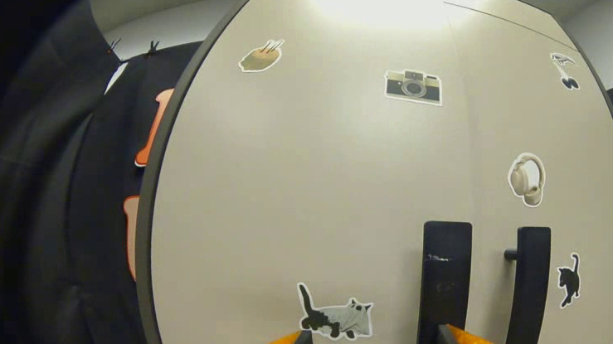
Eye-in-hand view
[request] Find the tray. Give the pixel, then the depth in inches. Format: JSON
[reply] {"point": null, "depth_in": null}
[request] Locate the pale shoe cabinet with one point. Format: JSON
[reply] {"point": [342, 183]}
